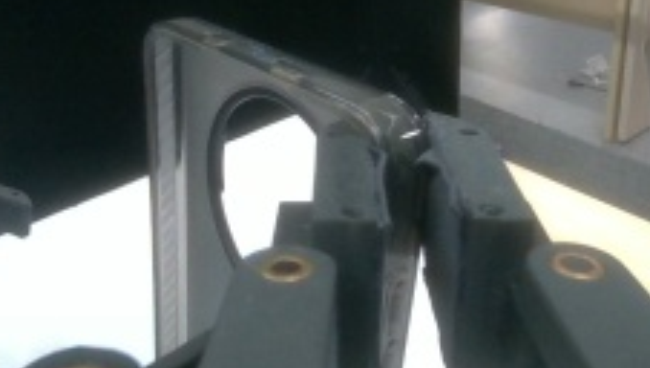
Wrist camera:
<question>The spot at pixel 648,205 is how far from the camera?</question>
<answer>About 61.3 inches from the camera.</answer>
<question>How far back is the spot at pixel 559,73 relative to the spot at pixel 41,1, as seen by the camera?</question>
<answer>Looks like 43.7 inches.</answer>
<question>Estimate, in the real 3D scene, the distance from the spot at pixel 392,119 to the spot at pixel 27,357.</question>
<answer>That's roughly 15.1 inches.</answer>
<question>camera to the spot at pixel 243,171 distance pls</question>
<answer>About 23.1 inches from the camera.</answer>
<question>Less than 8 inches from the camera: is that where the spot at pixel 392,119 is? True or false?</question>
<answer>true</answer>
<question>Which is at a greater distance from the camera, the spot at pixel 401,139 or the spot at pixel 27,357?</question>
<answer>The spot at pixel 27,357 is the more distant one.</answer>
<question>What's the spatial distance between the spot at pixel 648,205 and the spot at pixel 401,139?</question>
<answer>Somewhere around 65.2 inches.</answer>
